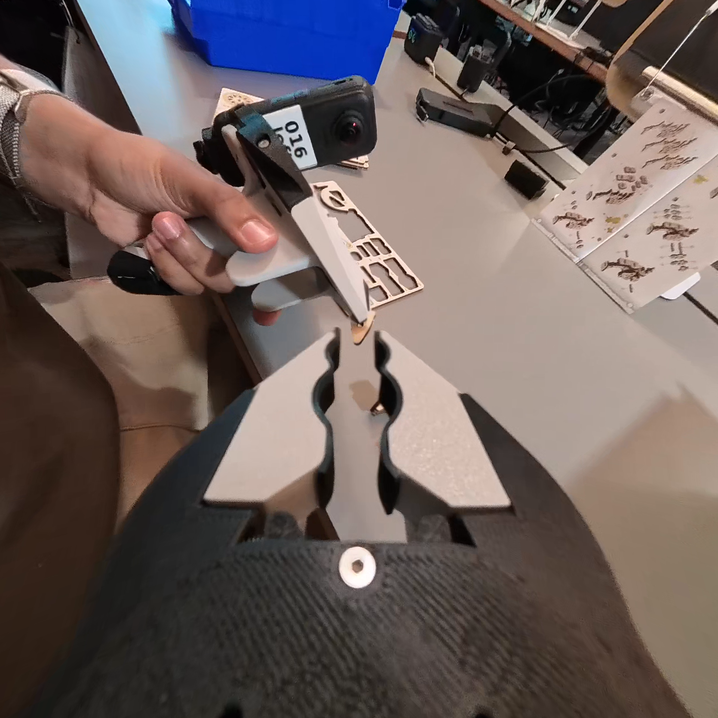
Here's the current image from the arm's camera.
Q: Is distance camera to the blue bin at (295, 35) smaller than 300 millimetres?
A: Nope.
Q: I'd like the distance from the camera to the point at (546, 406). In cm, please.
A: 25.9 centimetres.
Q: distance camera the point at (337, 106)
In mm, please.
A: 199 millimetres.
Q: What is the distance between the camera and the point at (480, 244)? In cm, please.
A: 35.8 centimetres.
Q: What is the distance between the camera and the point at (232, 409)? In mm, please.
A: 87 millimetres.
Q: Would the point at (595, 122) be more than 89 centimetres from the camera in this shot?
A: Yep.
